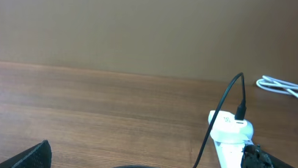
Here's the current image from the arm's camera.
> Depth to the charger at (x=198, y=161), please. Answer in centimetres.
33.6 centimetres
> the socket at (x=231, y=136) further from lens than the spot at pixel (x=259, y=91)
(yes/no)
no
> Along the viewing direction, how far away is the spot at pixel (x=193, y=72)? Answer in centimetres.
63.8 centimetres
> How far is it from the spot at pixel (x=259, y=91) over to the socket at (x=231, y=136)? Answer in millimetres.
334 millimetres
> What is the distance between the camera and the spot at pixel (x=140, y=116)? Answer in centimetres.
43.8 centimetres
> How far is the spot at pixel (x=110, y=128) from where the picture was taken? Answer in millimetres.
398 millimetres
